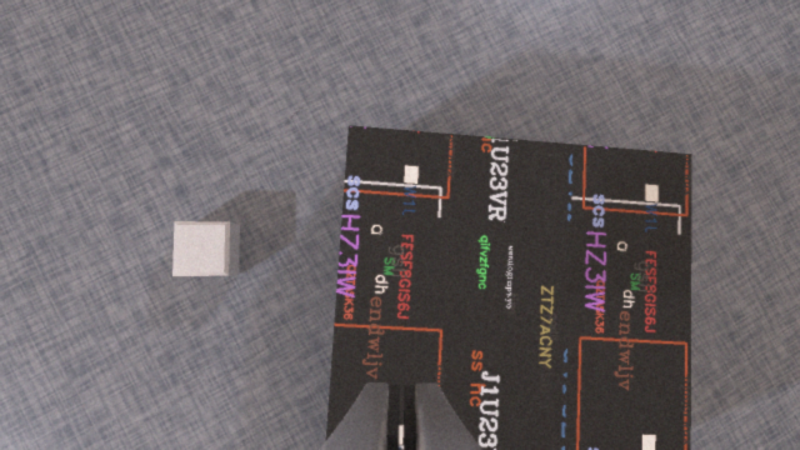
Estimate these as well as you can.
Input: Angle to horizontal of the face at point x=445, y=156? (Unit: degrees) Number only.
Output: 0
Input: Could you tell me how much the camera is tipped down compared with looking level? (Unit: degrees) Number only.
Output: 83
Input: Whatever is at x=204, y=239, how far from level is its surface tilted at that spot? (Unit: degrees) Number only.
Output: 0
